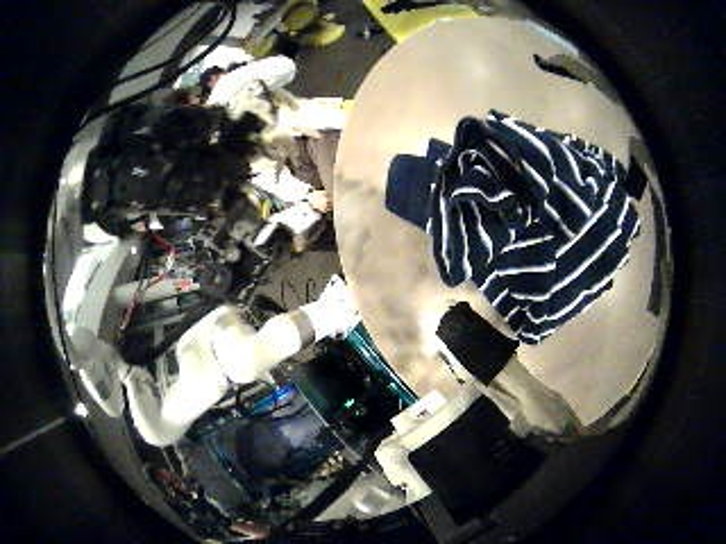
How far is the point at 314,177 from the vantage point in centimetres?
71.3

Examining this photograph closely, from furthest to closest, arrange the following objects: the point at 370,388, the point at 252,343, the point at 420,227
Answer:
the point at 370,388 > the point at 252,343 > the point at 420,227

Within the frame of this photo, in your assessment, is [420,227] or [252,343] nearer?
[420,227]

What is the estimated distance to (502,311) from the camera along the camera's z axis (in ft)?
0.59

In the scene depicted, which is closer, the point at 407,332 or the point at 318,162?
the point at 407,332

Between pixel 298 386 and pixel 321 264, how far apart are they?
4.418 ft

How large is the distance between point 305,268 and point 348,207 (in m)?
1.57

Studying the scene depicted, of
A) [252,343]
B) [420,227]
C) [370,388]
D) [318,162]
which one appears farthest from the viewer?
[318,162]

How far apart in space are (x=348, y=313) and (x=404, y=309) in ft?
0.64

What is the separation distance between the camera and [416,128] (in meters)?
0.21

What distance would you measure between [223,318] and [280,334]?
0.12m

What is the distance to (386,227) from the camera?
283mm

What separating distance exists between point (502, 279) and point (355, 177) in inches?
11.45

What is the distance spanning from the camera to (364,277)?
332 mm

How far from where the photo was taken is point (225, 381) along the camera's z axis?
236mm

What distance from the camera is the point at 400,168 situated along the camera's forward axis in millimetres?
192

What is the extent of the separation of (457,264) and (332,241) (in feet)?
2.75

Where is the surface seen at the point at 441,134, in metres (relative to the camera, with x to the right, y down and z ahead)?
(0.122, -0.193, 0.192)

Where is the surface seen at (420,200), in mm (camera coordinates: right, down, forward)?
(77, -80, 189)

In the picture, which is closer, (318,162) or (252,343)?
(252,343)

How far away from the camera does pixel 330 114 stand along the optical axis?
0.54 metres

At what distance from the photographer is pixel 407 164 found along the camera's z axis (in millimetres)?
183

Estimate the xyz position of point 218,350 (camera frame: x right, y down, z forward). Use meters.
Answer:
(-0.255, 0.153, 0.242)
